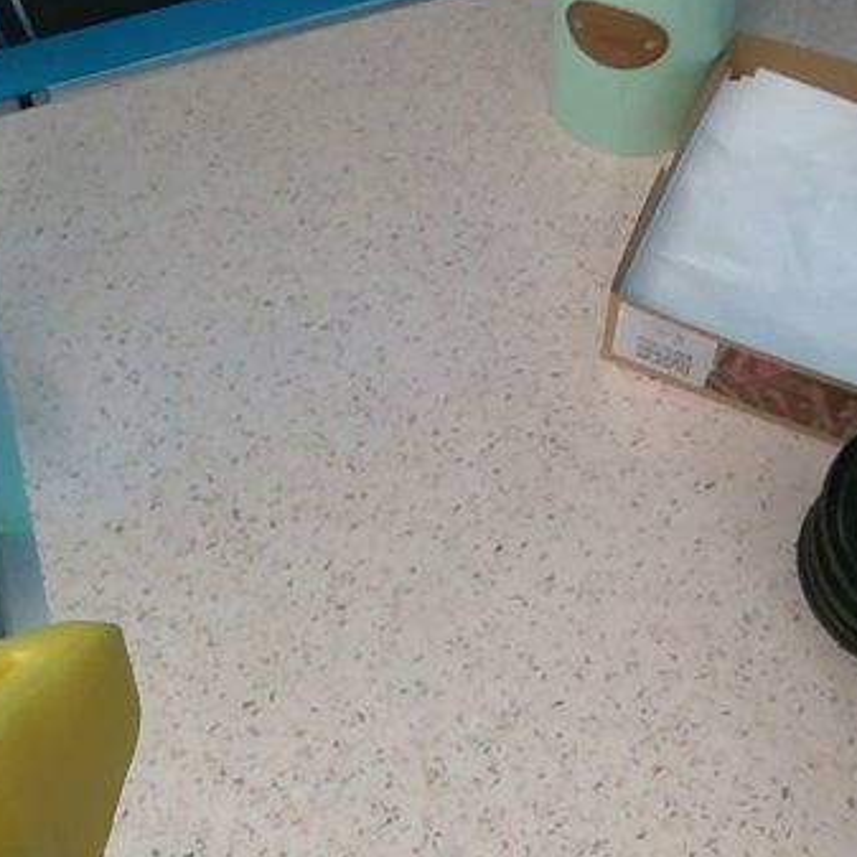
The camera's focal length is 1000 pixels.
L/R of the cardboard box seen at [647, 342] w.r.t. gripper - right
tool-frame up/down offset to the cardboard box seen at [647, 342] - down by 16.0cm
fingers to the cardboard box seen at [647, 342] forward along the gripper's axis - 36.0cm
